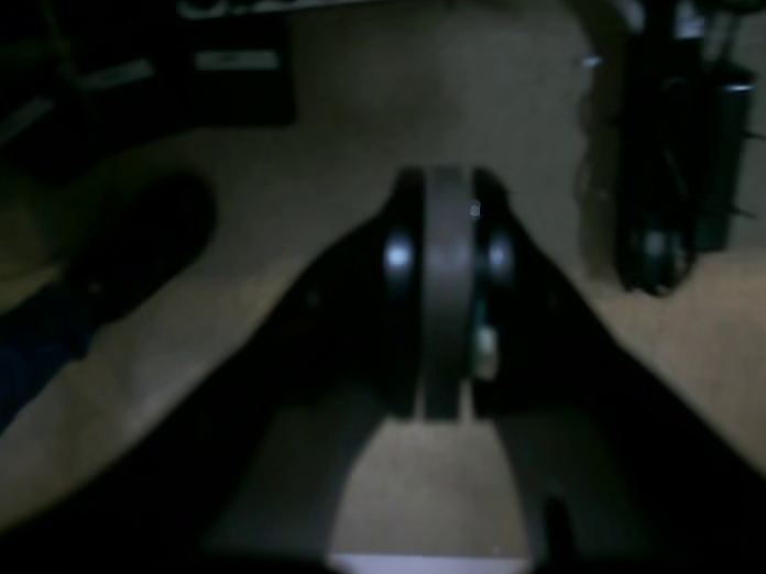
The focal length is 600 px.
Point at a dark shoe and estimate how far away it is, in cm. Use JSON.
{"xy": [155, 239], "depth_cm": 62.7}
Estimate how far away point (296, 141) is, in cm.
64.2
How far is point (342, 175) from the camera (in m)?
0.658
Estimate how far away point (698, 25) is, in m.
0.490
